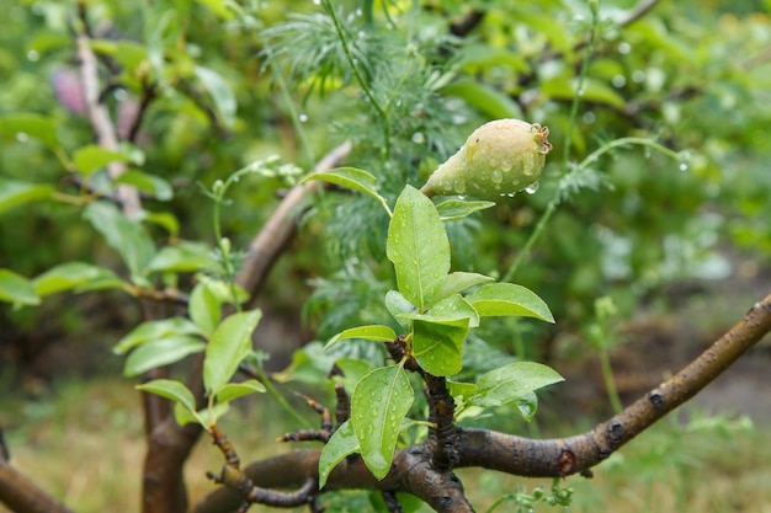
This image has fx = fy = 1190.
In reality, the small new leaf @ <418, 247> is 24 mm wide.
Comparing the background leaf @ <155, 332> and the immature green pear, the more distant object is the background leaf.
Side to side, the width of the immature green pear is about 27 mm.
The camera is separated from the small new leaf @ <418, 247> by 449 mm.
